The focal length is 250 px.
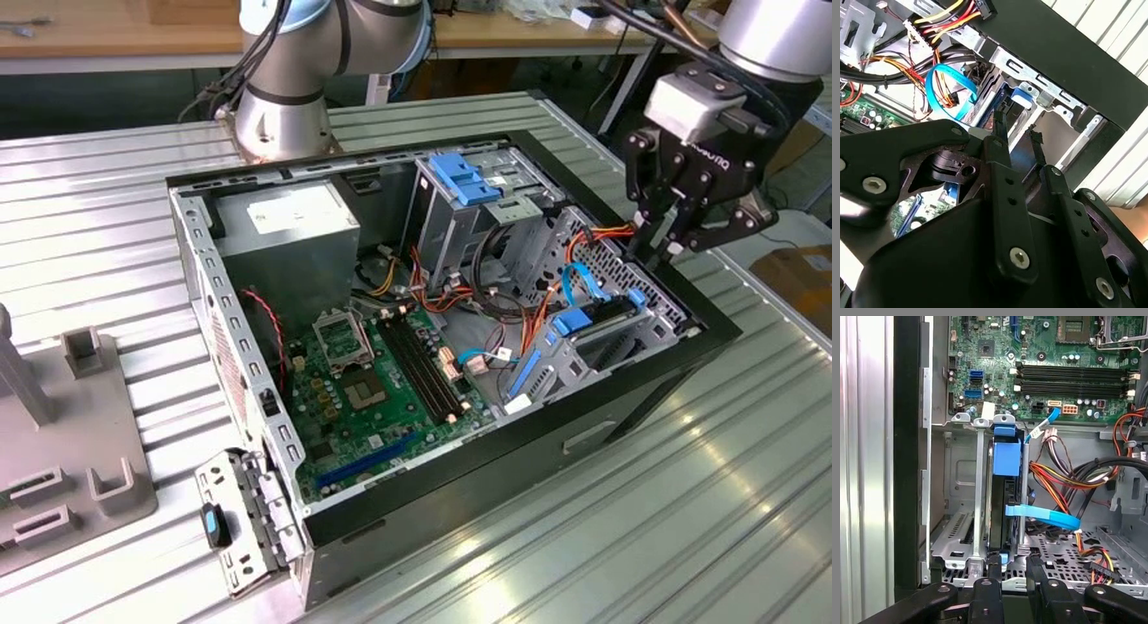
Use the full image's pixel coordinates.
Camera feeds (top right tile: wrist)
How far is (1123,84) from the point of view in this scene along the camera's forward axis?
187 mm

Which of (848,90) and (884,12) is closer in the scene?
(884,12)

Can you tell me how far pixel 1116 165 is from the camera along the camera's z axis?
42.9cm

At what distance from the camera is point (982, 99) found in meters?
0.24

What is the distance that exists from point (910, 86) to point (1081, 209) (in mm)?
308

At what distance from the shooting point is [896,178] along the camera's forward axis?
73mm

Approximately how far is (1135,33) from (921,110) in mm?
308

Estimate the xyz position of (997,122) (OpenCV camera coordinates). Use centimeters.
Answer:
(0.2, -1.8, 14.5)

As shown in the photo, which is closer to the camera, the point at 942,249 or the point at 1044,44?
the point at 942,249

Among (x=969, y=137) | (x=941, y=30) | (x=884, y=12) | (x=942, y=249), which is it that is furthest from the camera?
(x=884, y=12)

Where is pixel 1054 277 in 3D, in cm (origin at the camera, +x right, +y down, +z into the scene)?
(1.7, 3.5, 7.2)

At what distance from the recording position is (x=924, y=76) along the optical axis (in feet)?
0.94

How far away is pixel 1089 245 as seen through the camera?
80 millimetres

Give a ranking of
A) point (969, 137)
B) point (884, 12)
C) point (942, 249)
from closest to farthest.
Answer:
point (942, 249), point (969, 137), point (884, 12)

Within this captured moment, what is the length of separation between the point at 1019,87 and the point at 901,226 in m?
0.35

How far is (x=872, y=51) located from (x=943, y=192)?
0.23 m

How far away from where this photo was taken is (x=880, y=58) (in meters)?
0.28

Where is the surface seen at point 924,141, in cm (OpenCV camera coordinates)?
(-2.6, -0.5, 9.4)

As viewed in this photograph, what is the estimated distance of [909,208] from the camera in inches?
16.70

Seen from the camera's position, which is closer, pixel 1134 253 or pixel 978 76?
pixel 1134 253

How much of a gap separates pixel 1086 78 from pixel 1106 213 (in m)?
0.11

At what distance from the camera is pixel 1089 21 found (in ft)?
1.07

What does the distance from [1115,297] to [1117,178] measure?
420 millimetres
